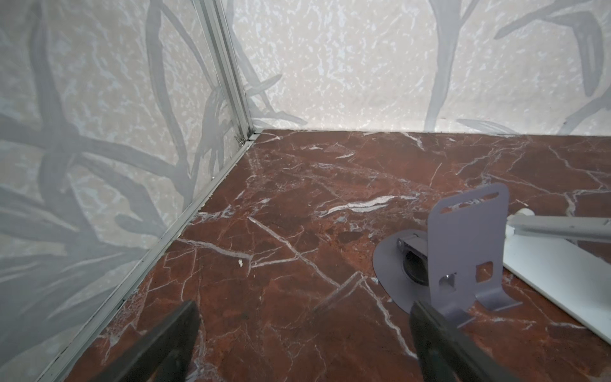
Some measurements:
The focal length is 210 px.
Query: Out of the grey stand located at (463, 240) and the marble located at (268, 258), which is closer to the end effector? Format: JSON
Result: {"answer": "grey stand"}
